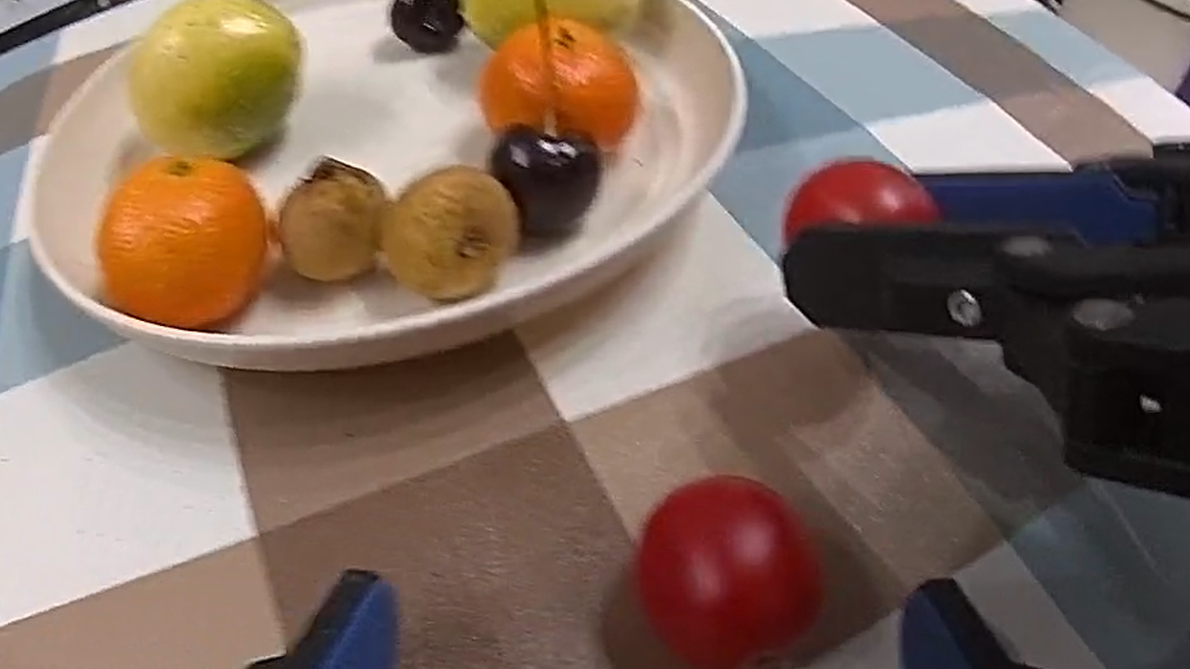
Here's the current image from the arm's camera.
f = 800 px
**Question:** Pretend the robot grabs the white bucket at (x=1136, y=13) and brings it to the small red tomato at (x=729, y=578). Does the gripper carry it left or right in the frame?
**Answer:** left

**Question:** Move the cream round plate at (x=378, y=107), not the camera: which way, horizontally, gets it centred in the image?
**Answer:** right

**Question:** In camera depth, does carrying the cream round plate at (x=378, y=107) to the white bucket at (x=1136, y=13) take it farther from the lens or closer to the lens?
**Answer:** farther

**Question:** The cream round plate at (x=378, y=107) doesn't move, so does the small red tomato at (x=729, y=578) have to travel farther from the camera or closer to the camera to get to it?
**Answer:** farther

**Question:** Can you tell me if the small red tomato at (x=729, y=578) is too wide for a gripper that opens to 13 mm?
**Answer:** yes

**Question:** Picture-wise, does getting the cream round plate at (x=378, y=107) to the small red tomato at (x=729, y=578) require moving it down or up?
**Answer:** down

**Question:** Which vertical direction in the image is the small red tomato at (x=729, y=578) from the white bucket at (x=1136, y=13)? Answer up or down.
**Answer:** down

